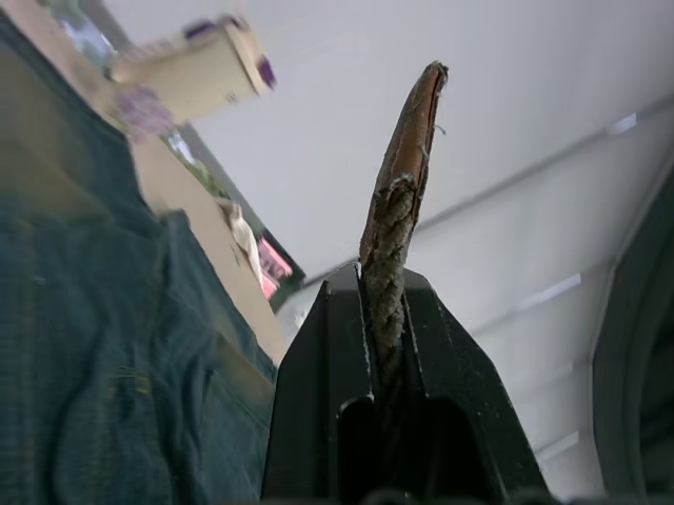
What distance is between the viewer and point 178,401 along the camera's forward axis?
0.924 feet

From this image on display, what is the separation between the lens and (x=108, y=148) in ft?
1.248

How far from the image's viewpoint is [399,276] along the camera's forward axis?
2.79 inches

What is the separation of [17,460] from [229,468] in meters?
0.180

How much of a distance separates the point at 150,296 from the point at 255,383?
18.3 cm

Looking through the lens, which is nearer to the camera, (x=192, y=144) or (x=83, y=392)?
(x=83, y=392)

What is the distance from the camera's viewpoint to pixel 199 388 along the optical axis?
12.62 inches

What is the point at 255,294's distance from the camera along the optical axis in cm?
75.4

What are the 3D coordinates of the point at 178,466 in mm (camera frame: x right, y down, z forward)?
(-96, 130, 246)

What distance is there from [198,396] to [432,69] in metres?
0.303

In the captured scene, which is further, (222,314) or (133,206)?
(222,314)

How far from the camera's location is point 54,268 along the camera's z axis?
0.754 ft

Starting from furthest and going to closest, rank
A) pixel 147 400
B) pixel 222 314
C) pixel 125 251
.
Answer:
pixel 222 314, pixel 125 251, pixel 147 400

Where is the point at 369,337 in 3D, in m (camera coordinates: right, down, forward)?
(0.005, 0.014, 0.066)

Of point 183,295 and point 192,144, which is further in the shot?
point 192,144

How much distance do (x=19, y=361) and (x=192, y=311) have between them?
0.588ft

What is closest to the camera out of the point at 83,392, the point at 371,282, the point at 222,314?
the point at 371,282

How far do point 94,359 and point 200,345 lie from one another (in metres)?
0.132

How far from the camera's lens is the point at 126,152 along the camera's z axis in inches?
16.28

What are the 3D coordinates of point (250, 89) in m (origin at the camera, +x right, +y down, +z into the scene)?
(-0.096, -0.180, 0.454)

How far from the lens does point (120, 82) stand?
16.13 inches

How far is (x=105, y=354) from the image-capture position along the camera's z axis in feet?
0.766

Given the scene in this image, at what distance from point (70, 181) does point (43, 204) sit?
0.163 ft
